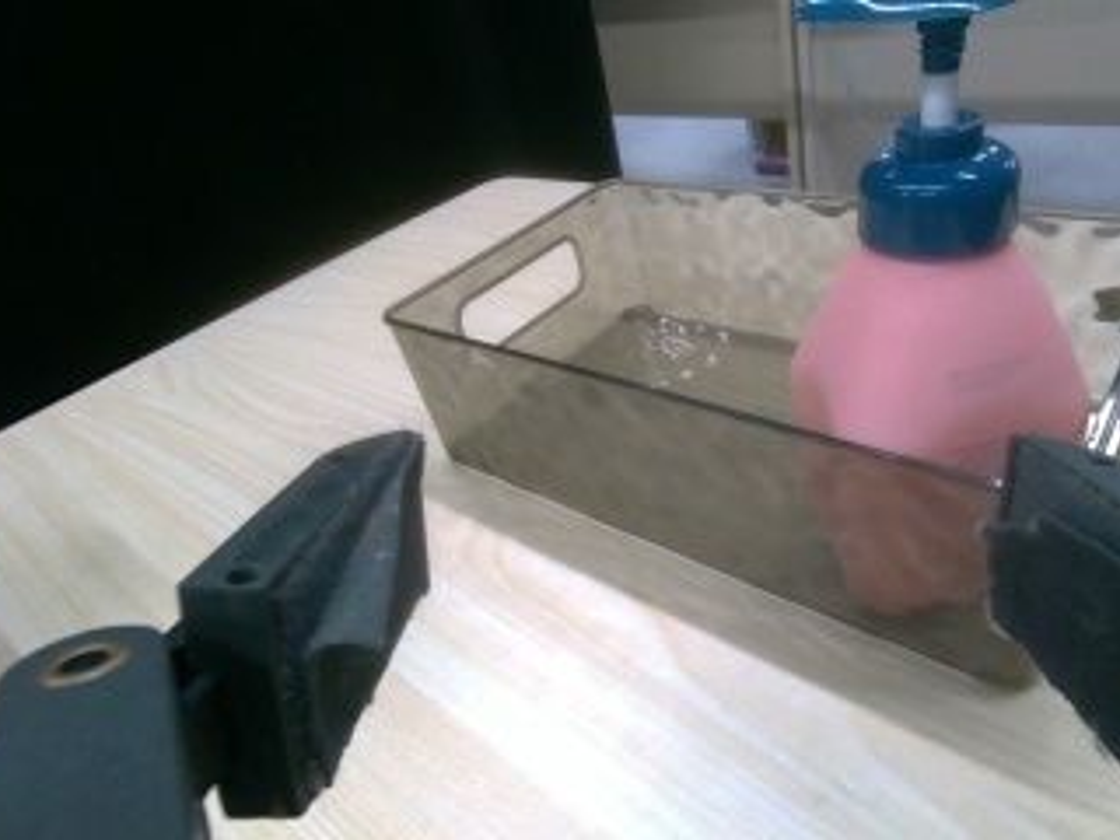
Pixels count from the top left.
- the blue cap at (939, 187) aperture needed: 35mm
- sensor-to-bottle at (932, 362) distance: 184mm
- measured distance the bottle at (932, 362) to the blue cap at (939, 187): 41mm
